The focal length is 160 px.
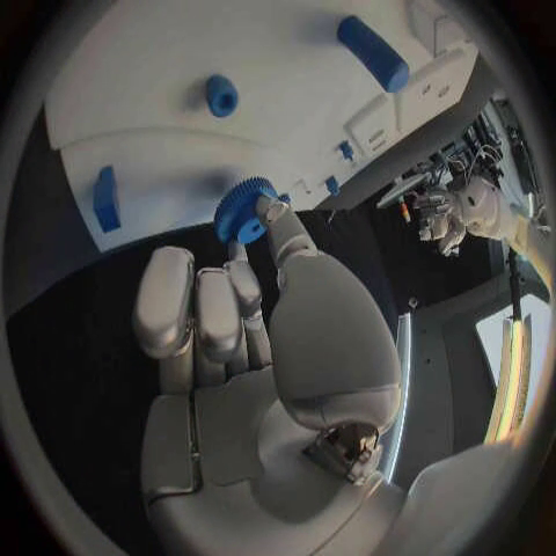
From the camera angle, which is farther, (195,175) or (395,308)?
(395,308)

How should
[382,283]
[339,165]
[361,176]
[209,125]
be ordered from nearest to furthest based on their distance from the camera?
[209,125], [339,165], [361,176], [382,283]

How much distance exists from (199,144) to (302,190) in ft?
0.618

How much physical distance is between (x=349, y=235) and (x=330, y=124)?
1.430 m

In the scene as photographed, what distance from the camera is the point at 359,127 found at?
4.86 inches

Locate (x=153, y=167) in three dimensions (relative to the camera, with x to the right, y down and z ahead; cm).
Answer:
(-7.9, -5.8, 7.4)

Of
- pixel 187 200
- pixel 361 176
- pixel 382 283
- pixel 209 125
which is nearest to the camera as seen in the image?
pixel 209 125

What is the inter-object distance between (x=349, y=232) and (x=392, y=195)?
0.536 metres

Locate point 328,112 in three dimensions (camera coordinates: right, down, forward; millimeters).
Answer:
(47, -114, 100)

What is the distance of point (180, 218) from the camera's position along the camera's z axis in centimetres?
13.8

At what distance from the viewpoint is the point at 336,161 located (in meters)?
0.192

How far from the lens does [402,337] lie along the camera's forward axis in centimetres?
179.4

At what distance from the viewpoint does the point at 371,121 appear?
0.115 meters

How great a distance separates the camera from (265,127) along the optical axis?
9.4 centimetres

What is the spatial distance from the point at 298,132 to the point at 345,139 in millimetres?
83

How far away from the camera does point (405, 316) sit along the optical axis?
2.060 metres

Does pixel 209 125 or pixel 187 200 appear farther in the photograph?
pixel 187 200

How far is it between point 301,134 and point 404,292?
2926 millimetres

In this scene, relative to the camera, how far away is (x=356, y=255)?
1.355m

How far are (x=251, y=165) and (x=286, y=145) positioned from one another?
0.036 meters

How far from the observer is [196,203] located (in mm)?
134

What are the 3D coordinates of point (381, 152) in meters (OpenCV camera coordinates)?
(0.195, -0.183, 0.207)

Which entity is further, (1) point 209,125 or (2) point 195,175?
(2) point 195,175
